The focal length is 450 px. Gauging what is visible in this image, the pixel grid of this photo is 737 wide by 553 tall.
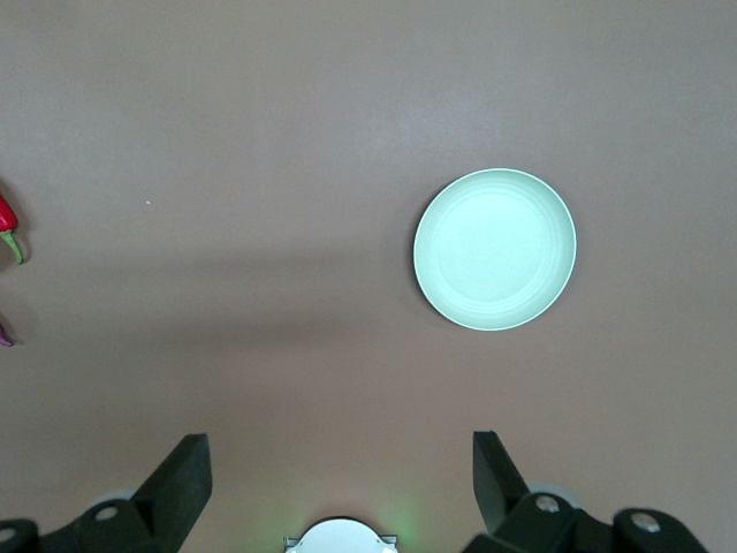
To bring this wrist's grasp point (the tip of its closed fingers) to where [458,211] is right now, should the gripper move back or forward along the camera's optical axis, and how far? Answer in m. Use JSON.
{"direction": "forward", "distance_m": 0.450}

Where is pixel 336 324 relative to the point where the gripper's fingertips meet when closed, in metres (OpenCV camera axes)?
(-0.040, 0.007, 0.488)

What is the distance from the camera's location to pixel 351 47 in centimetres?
57.6

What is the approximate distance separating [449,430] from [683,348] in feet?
1.22

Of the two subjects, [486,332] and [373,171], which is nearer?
[373,171]

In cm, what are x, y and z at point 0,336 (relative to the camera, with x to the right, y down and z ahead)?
(-54.2, 8.6, 64.5)

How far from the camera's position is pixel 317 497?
709 mm

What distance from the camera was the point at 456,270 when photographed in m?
0.63

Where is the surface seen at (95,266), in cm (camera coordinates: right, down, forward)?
(-39.6, -1.7, 63.3)

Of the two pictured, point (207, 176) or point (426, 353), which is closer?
point (207, 176)

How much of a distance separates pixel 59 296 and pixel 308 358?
371 millimetres

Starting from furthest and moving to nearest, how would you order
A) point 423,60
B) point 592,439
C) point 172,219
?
point 592,439
point 172,219
point 423,60

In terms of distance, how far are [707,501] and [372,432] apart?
21.94 inches

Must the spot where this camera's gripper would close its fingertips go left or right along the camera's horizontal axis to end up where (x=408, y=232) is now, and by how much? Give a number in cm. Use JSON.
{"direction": "right", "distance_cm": 6.2}

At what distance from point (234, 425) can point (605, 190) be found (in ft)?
2.11

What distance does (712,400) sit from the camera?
26.77 inches

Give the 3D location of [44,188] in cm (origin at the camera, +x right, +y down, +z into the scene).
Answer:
(-45.2, -12.4, 61.0)

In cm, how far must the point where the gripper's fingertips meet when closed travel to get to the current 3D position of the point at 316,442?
56.6

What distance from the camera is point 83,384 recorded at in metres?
0.67

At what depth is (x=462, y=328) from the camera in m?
0.65

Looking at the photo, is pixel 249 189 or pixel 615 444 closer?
pixel 249 189

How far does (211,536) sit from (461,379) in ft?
1.58

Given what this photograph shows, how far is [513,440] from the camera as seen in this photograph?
691 millimetres

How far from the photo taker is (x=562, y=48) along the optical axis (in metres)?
0.58

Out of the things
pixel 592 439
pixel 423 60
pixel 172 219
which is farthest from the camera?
pixel 592 439

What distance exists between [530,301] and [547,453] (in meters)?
0.26

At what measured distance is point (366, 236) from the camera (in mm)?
626
